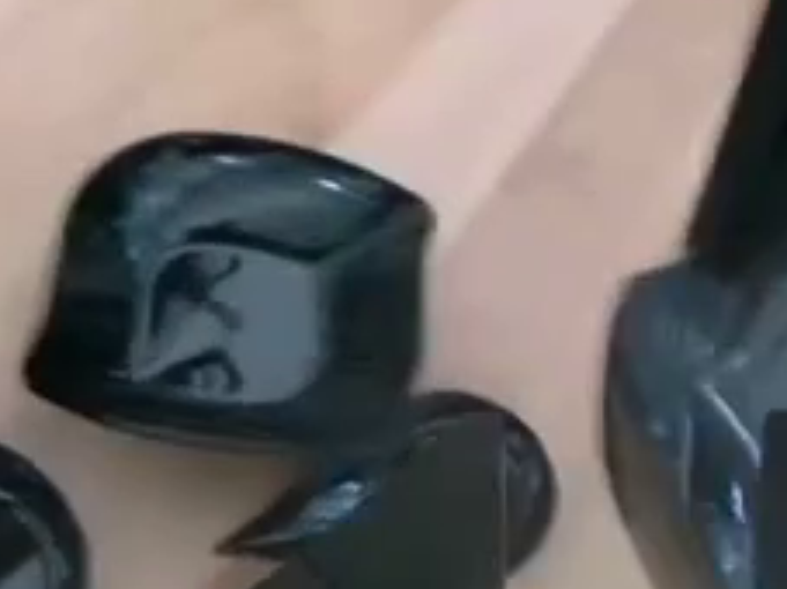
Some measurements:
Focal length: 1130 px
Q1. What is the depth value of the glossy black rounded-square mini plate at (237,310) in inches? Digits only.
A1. 10.4

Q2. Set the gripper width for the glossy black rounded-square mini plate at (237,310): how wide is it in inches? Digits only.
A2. 3.5

